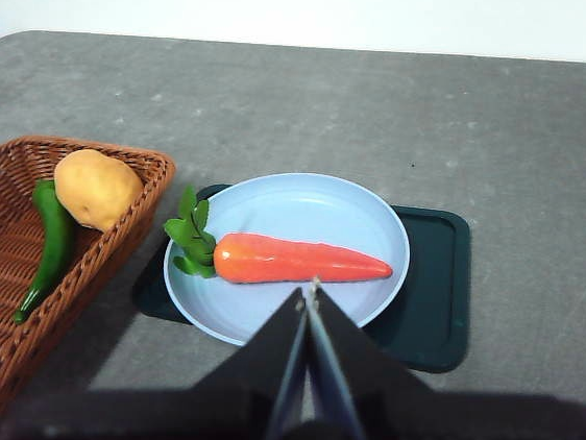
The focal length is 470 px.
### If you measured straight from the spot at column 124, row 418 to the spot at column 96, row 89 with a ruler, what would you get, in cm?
about 72.8cm

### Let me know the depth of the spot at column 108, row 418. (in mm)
about 55mm

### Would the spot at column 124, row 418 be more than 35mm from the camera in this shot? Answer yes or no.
yes

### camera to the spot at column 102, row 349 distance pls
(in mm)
about 363mm

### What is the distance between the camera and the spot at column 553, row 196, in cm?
about 44.5cm

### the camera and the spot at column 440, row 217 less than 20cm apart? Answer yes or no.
no

